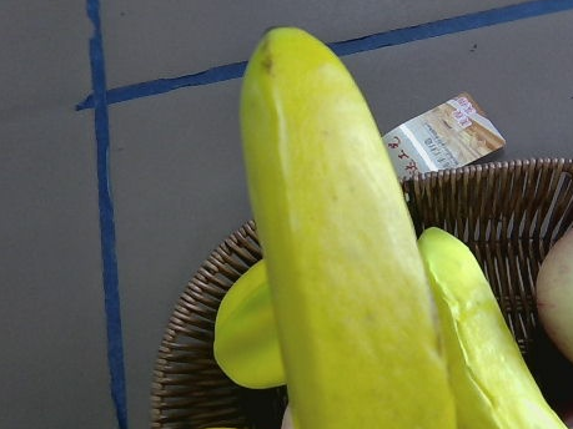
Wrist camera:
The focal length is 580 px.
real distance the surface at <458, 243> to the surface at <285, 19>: 19.0 centimetres.
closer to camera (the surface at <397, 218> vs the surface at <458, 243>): The surface at <397, 218>.
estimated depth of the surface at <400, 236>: 10.5 centimetres.
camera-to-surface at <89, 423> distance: 35.3 centimetres.
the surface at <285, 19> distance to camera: 37.8 centimetres.
